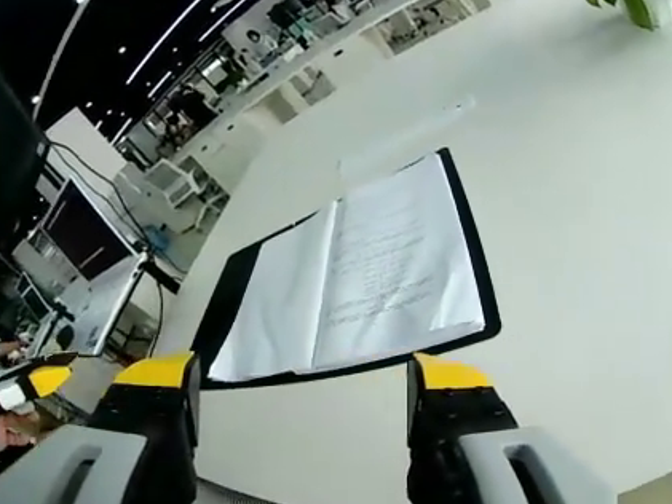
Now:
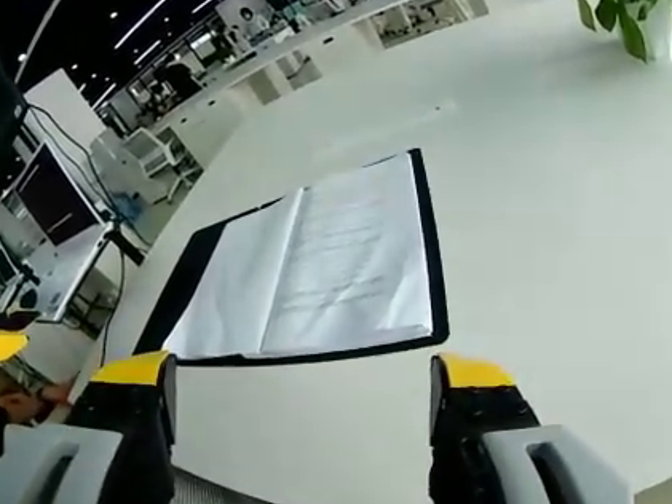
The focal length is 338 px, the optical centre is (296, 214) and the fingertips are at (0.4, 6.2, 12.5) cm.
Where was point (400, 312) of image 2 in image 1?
[451, 310]
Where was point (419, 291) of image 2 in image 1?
[467, 287]
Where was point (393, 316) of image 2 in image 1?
[444, 315]
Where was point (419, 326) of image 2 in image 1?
[470, 322]
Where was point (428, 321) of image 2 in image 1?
[479, 316]
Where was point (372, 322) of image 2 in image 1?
[424, 324]
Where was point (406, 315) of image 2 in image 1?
[457, 312]
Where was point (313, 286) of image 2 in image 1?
[360, 295]
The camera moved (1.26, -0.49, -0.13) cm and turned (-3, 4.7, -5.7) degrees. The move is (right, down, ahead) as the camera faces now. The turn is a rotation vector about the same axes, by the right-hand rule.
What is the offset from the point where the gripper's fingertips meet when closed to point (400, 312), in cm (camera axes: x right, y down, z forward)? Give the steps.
In image 1: (451, 310)
Lens distortion: too large to triangulate
Depth by eye ≈ 28.5 cm
Right of the camera ≈ 9.4 cm
Down from the camera ≈ 8.9 cm
Offset = (right, down, depth) − fingertips = (9.4, 8.9, 28.5) − (0.4, 6.2, 12.5) = (9.0, 2.7, 16.0) cm
Would closing now pinch that exact spot? no
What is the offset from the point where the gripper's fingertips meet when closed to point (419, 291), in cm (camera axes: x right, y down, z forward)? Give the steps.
In image 1: (467, 287)
Lens distortion: too large to triangulate
Depth by eye ≈ 29.3 cm
Right of the camera ≈ 11.4 cm
Down from the camera ≈ 7.2 cm
Offset = (right, down, depth) − fingertips = (11.4, 7.2, 29.3) − (0.4, 6.2, 12.5) = (11.0, 1.0, 16.8) cm
Would closing now pinch that exact spot? no
